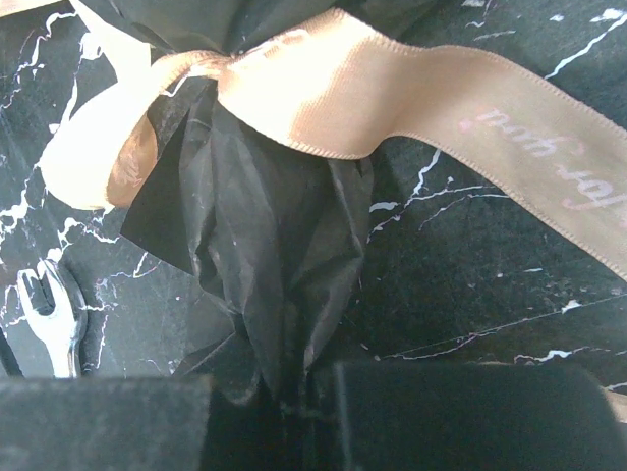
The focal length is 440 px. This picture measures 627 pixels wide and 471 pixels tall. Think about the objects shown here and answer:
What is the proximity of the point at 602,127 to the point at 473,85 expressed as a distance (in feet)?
0.099

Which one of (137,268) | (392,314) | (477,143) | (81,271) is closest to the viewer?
(477,143)

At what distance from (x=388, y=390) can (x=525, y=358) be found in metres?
0.105

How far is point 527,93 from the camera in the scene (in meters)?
0.105

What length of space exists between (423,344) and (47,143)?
0.192 m

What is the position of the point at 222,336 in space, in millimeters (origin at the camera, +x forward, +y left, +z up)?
(89, 19, -21)

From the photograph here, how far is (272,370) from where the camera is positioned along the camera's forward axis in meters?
0.076

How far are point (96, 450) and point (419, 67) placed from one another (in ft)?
0.295

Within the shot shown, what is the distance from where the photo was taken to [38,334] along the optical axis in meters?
0.234

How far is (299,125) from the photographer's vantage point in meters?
0.086

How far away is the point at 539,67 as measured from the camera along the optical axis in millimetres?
107

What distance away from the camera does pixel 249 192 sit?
86mm

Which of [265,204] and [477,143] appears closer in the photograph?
[265,204]

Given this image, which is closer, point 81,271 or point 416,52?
point 416,52

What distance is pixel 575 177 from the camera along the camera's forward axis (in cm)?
10.6

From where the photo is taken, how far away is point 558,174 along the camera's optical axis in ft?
0.353

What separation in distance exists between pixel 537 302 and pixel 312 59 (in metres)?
0.086

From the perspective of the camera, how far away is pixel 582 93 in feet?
0.342

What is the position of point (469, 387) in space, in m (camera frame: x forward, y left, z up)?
(0.035, -0.012, -0.012)

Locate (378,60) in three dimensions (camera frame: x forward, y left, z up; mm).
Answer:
(84, -12, 33)

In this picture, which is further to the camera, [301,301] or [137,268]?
[137,268]

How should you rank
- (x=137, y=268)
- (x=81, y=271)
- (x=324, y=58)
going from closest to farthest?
1. (x=324, y=58)
2. (x=137, y=268)
3. (x=81, y=271)

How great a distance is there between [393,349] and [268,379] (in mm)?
75
